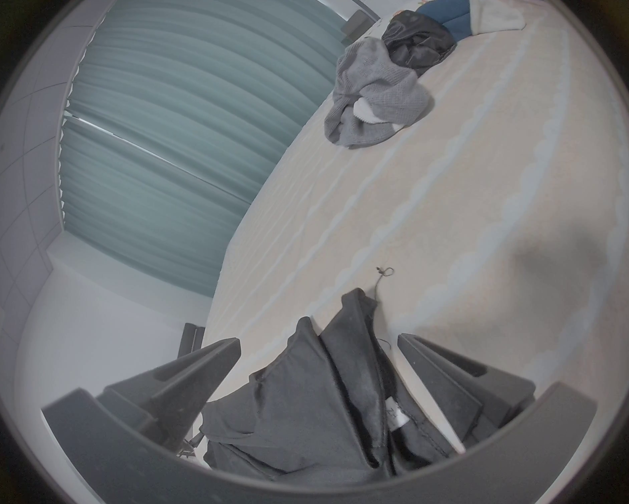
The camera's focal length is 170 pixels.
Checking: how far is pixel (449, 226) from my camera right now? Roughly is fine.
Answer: 11 centimeters
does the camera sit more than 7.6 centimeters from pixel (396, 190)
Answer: Yes
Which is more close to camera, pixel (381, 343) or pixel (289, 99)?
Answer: Pixel (381, 343)
